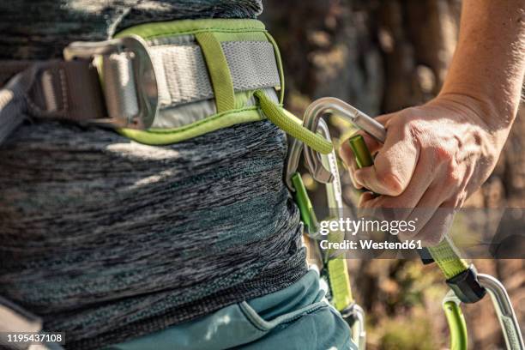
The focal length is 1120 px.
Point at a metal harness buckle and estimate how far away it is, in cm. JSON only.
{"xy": [138, 73], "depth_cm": 80.5}
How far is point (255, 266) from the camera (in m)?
0.895
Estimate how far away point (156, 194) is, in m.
0.828
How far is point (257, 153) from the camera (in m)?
0.902
